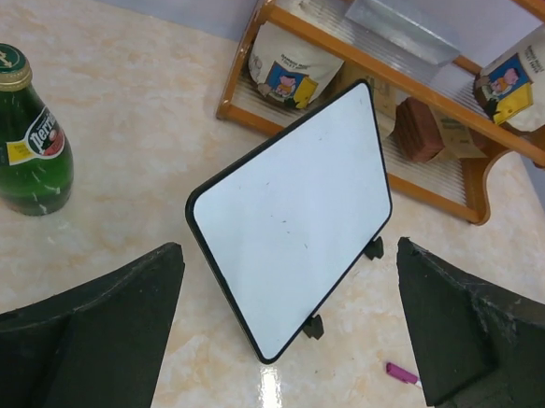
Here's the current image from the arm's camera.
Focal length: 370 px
the spot at <94, 105> camera depth (cm) ... 45.3
the spot at <400, 184> depth estimate (cm) ... 58.2
the spot at <106, 150> range from camera (cm) ... 43.4
lens-to-spot at <457, 245> distance (cm) ... 60.8
